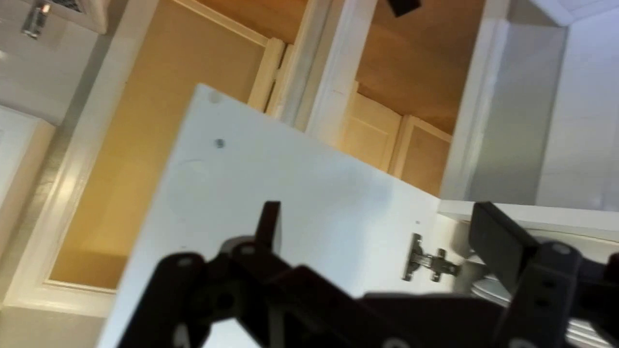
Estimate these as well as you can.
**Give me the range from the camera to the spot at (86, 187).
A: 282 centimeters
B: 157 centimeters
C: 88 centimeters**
B

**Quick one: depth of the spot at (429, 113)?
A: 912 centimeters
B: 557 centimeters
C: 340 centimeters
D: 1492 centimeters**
C

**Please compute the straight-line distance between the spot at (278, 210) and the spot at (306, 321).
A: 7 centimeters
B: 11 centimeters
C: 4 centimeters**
A

